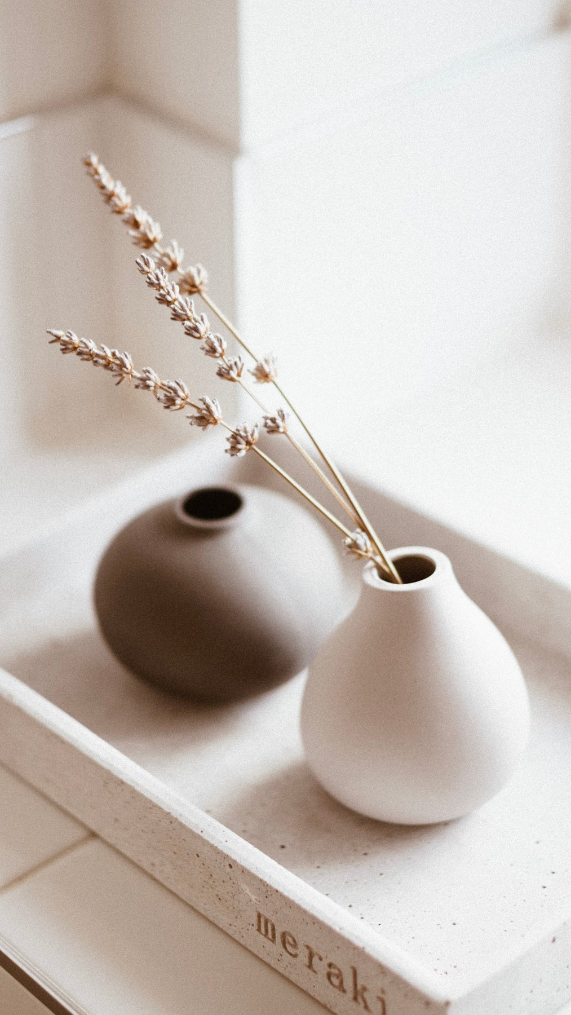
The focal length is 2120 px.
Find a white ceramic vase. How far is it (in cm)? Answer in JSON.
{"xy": [415, 700], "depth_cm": 73.9}
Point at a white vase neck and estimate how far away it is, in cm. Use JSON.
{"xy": [411, 568], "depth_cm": 76.1}
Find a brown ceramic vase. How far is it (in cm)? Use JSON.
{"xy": [220, 593], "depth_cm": 81.0}
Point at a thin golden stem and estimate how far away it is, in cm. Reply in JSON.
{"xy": [318, 448], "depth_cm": 70.9}
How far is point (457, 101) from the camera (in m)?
1.023
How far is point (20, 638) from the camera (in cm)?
88.1
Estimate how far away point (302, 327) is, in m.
1.012
